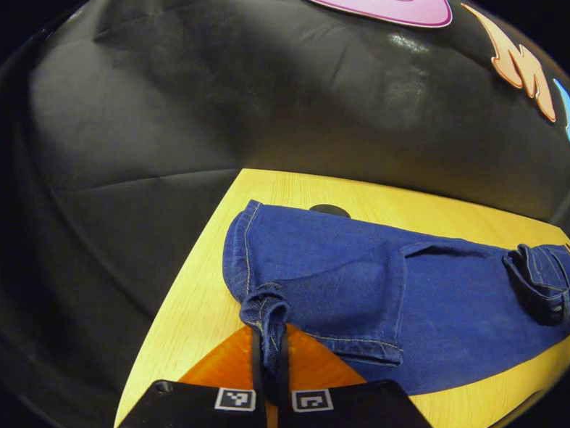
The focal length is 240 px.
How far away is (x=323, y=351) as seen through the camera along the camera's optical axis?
9.5 cm

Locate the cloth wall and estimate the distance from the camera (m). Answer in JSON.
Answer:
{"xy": [247, 96], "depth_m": 0.300}

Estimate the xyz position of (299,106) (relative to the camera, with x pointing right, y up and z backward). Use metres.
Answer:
(0.023, 0.182, -0.312)

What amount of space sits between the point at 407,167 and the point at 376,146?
7.5 cm

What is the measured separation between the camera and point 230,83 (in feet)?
0.931

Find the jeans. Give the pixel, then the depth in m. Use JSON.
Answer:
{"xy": [392, 291], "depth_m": 0.172}

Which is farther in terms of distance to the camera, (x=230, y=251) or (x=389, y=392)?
(x=230, y=251)

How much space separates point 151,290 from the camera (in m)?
0.432

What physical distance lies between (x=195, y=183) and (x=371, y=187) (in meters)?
0.296

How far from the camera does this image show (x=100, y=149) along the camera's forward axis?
0.273 m

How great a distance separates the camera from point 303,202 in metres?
0.314

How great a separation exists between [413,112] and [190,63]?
349 millimetres

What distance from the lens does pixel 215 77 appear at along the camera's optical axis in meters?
0.275

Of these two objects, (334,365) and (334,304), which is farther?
(334,304)

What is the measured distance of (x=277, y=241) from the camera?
22.4 cm

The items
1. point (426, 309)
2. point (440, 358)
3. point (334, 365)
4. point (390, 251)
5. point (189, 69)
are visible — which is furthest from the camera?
point (189, 69)

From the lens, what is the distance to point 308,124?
0.331 m

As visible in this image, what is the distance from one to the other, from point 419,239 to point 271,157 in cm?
26.3

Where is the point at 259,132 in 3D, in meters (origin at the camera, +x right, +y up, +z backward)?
(-0.038, 0.145, -0.341)
